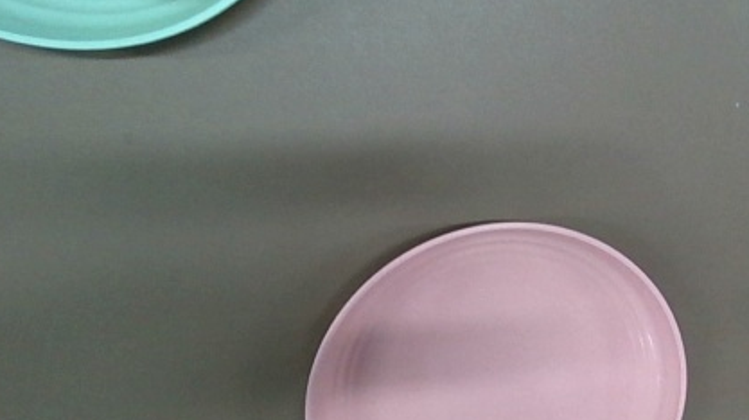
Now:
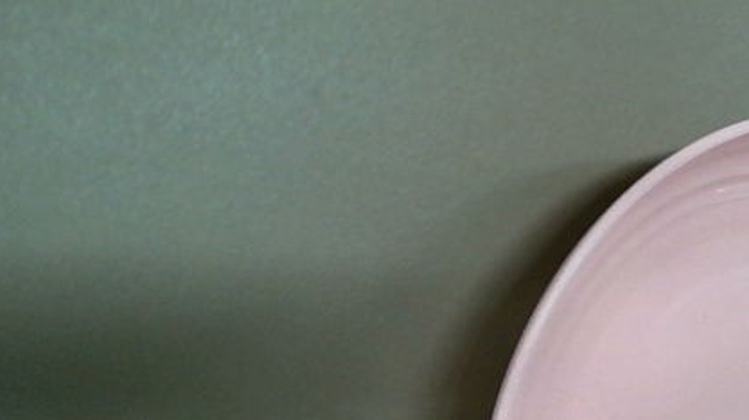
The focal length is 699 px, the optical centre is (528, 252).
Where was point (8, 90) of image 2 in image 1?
[180, 155]
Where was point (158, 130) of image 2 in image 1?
[237, 173]
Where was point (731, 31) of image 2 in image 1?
[557, 131]
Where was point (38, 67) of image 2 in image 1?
[192, 146]
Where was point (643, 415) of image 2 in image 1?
[463, 333]
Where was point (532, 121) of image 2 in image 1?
[419, 177]
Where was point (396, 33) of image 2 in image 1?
[348, 132]
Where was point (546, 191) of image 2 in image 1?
[424, 213]
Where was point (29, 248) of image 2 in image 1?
[185, 217]
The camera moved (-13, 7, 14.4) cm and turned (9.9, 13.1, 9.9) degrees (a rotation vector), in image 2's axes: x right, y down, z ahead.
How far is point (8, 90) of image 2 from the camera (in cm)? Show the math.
Same point in image 1: (180, 155)
Lens distortion: small
Corrected for the turn = (180, 155) rotated by (-9.9, -13.1, -9.9) degrees = (-51, 357)
Parallax in y = 357 - 90 = 267 px
Pixels from centre = 357 - 252 = 105 px
Depth = (focal length * move down - pixels from centre * move ahead) / parallax = (699 * 7 - 105 * 14.4) / 267 = (4893 - 1512) / 267 = 3381 / 267 = 12.7 cm
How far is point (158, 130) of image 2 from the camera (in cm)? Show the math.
Same point in image 1: (237, 173)
Lens distortion: small
Corrected for the turn = (237, 173) rotated by (-9.9, -13.1, -9.9) degrees = (25, 365)
Parallax in y = 365 - 130 = 235 px
Pixels from centre = 365 - 252 = 113 px
Depth = (focal length * move down - pixels from centre * move ahead) / parallax = (699 * 7 - 113 * 14.4) / 235 = (4893 - 1627.2) / 235 = 3265.8 / 235 = 13.9 cm
